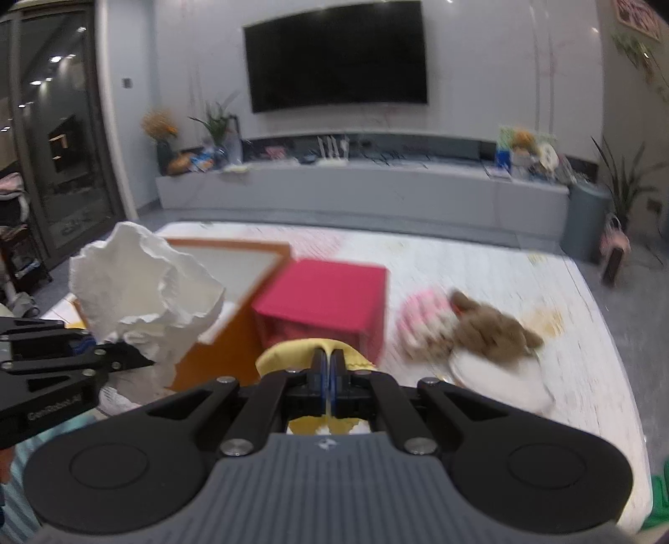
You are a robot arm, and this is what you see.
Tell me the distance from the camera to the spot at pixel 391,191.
about 183 cm
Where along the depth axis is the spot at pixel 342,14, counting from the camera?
about 141 cm
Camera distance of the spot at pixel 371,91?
about 168 cm
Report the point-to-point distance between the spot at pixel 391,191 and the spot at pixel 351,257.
about 131 cm
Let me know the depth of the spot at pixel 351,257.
about 66 cm
